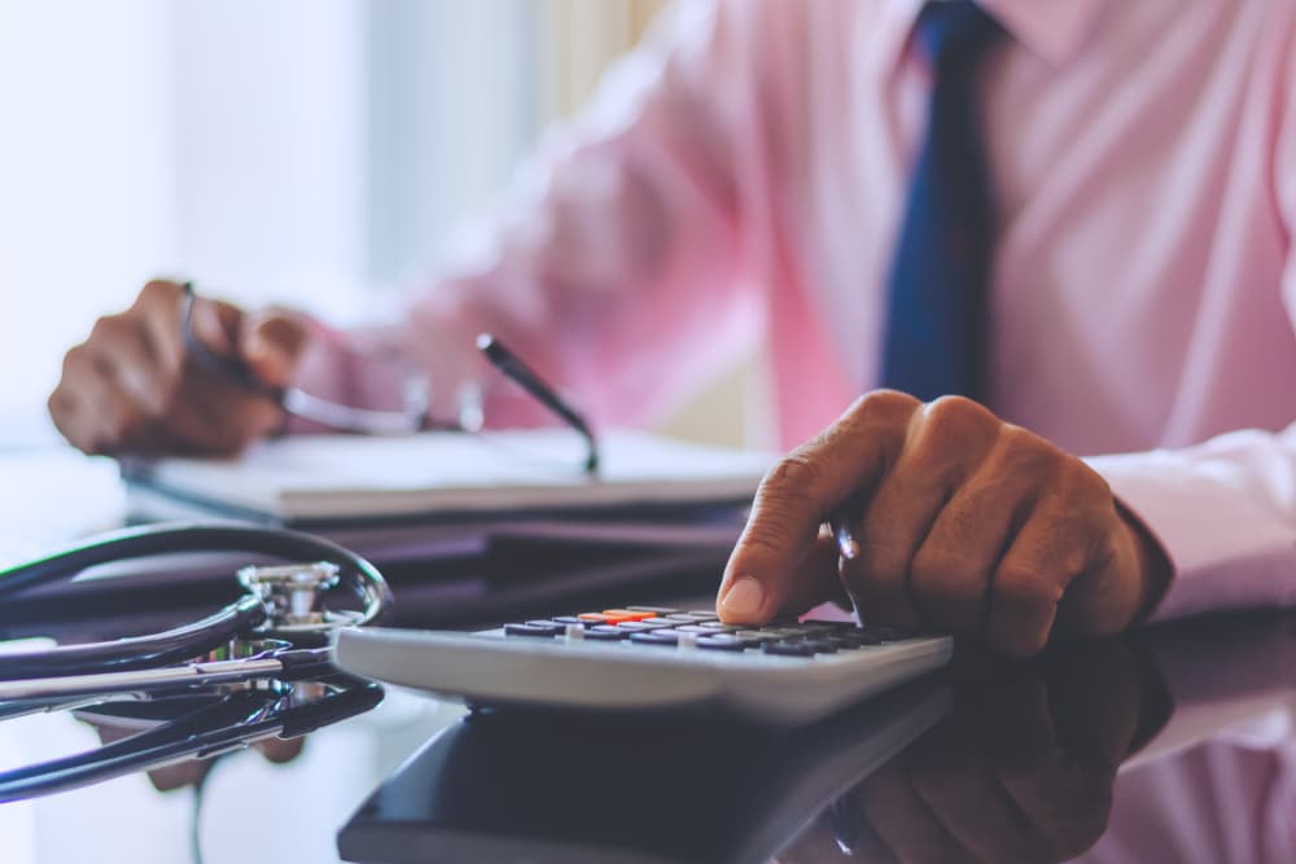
Operator: Of the notepad and the calculator, which one is farther from the camera?
Robot: The notepad, it's more distant.
Operator: From this vantage point, how far off is the stethoscope chest piece?
Robot: Depth: 57.7 centimeters.
Operator: What is the longest measurement of the notepad?
Robot: Probably 25.6 centimeters.
Operator: I'd like to know the distance between the calculator at (649,663) and the notepad at (450,476).
Robot: The distance is about 32.2 centimeters.
